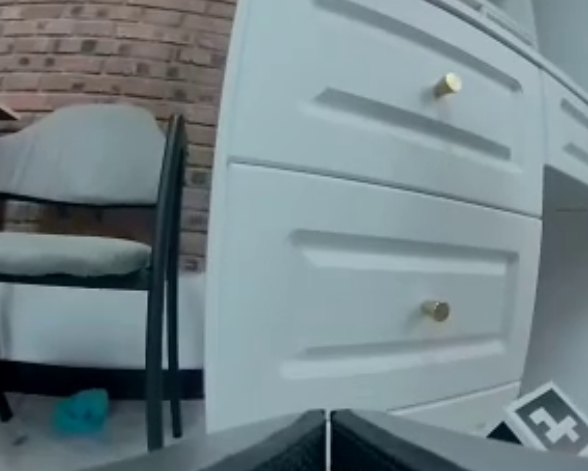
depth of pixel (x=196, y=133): 85 cm.
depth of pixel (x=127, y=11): 78 cm.
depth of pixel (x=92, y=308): 74 cm.
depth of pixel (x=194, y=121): 84 cm.
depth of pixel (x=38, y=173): 60 cm.
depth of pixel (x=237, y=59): 23 cm.
